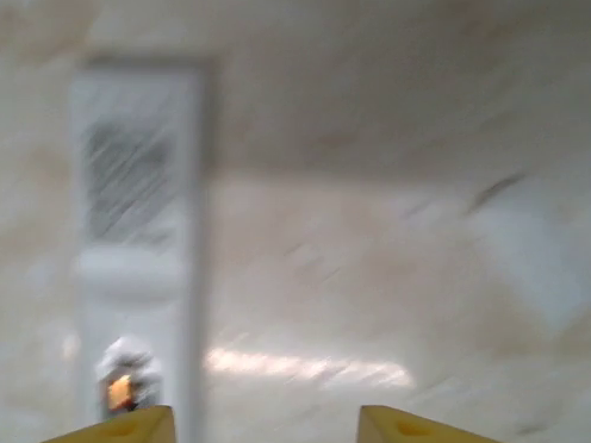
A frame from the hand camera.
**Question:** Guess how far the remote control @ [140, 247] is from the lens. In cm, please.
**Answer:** 16.7

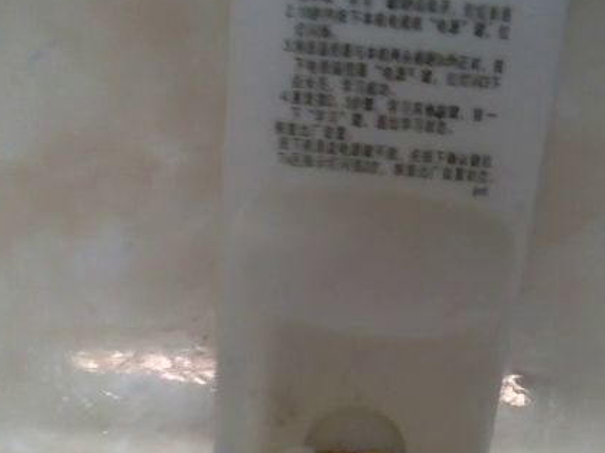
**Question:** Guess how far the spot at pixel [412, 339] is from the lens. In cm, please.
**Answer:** 8.8

